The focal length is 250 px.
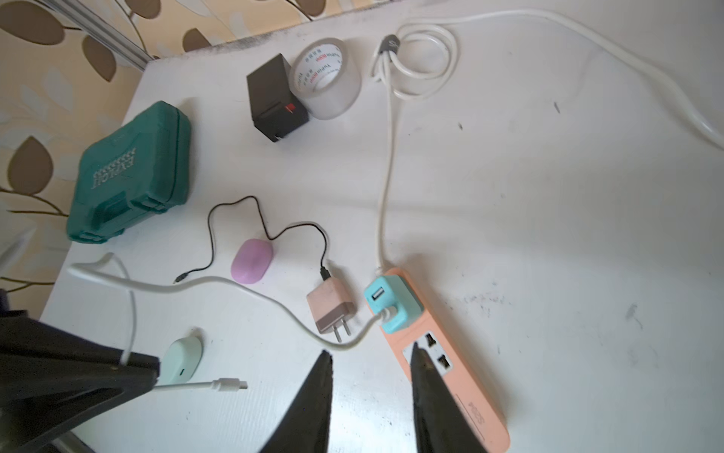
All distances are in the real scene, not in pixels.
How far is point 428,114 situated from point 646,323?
0.279 m

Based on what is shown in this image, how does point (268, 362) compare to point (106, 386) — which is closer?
point (106, 386)

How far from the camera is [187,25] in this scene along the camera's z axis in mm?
544

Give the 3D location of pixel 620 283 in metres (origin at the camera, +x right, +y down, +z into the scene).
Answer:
(0.216, 0.049, 0.216)

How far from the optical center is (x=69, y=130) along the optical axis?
22.54 inches

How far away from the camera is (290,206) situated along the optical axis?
367mm

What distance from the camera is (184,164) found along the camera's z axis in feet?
1.519

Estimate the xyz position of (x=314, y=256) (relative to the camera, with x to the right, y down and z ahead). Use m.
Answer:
(-0.069, 0.042, 0.329)

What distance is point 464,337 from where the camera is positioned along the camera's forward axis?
9.69 inches

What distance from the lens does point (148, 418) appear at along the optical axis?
35.7 centimetres

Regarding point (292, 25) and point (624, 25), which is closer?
point (624, 25)

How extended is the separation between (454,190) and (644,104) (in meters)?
0.189

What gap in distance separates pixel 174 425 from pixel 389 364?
0.315m

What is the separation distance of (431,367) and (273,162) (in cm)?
38.6

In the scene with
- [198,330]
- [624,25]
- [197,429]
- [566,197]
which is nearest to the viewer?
[566,197]

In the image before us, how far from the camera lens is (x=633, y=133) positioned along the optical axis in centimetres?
24.1

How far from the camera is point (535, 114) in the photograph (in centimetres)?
27.8
